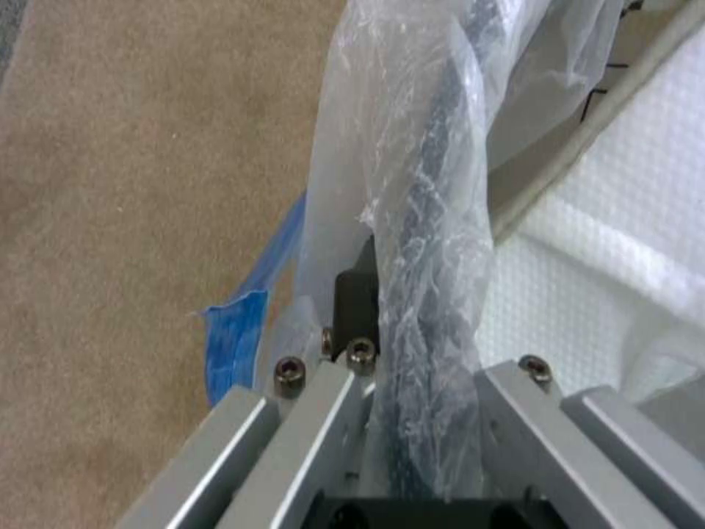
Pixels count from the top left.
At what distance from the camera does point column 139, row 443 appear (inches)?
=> The range from the camera to point column 139, row 443 is 14.5 inches.
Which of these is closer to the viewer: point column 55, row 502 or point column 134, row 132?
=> From the camera's viewpoint, the closer of point column 55, row 502 and point column 134, row 132 is point column 55, row 502.
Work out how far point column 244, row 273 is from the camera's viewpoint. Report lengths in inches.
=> The depth at point column 244, row 273 is 16.6 inches.
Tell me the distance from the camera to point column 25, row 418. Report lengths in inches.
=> The depth of point column 25, row 418 is 14.0 inches.
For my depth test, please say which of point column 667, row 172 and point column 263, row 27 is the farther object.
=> Of point column 667, row 172 and point column 263, row 27, the more remote from the camera is point column 263, row 27.
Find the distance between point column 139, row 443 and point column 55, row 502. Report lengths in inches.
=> The real-world distance between point column 139, row 443 and point column 55, row 502 is approximately 3.2 inches.
